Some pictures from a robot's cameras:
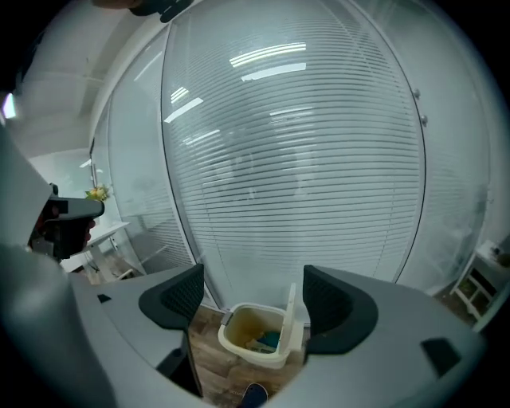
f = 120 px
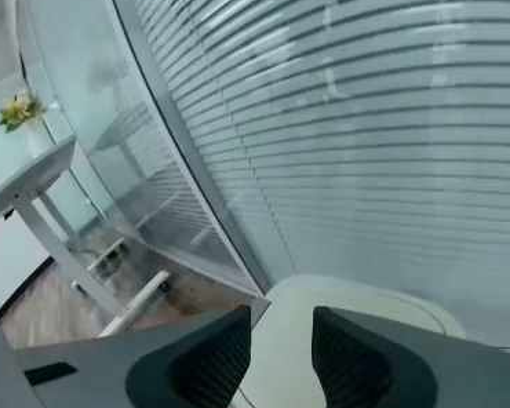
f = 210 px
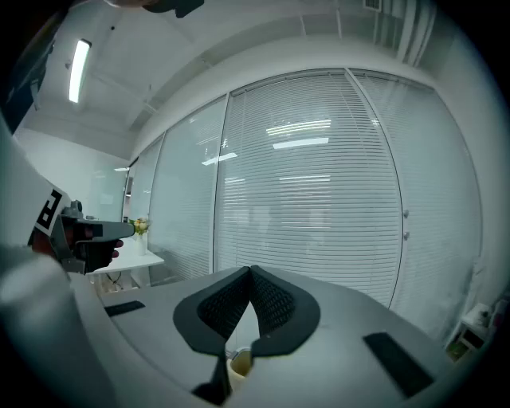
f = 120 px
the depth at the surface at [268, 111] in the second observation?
28.1 cm

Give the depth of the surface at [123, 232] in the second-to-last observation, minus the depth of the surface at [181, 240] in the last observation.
71.0 cm

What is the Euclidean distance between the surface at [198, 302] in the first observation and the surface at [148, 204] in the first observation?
77.3 cm

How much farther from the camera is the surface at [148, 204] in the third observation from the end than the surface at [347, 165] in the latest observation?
16.0 cm

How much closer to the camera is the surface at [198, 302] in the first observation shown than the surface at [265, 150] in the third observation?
50.0 cm

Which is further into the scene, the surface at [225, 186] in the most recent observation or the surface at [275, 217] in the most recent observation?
the surface at [225, 186] in the most recent observation

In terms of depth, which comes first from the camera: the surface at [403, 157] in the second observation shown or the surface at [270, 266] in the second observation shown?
the surface at [403, 157] in the second observation shown

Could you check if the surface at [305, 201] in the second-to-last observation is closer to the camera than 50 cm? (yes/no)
yes

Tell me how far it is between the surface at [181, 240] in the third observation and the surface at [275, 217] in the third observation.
67.0 cm

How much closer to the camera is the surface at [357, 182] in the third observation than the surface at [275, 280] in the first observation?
8.8 cm

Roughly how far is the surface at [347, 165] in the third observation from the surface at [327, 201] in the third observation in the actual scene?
17.6 cm

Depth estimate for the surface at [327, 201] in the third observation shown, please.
43.2 cm

